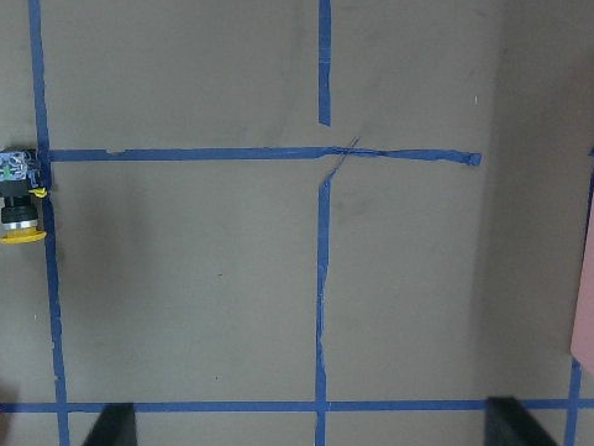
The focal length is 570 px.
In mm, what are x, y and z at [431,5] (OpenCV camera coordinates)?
(110, -177, 470)

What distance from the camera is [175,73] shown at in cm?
47.0

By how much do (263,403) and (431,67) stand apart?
33.3 centimetres

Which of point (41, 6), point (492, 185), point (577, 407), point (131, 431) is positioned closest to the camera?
point (131, 431)

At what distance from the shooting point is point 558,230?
1.687ft

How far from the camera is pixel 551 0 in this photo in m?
0.474

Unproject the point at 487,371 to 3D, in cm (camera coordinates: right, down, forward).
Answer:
(17.3, 13.5, 53.8)

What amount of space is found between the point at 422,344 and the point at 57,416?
34.4 centimetres

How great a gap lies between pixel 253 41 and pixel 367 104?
0.355 ft

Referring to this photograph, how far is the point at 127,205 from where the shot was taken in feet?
1.610

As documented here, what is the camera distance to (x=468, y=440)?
1.809ft

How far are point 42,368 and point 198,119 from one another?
0.270 metres

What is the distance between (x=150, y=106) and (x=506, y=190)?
0.313m

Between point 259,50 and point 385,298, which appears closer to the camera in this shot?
point 259,50

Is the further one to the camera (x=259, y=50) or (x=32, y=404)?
(x=32, y=404)

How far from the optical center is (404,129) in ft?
1.606

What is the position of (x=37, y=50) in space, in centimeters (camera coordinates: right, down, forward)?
(-21.5, -14.4, 46.0)

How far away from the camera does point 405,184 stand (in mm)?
499

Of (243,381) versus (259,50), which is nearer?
(259,50)

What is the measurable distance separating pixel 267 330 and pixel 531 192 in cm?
26.0

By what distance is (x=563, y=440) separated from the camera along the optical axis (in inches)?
21.91

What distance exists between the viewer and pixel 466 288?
20.52 inches

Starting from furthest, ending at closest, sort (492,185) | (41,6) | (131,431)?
(492,185) → (41,6) → (131,431)
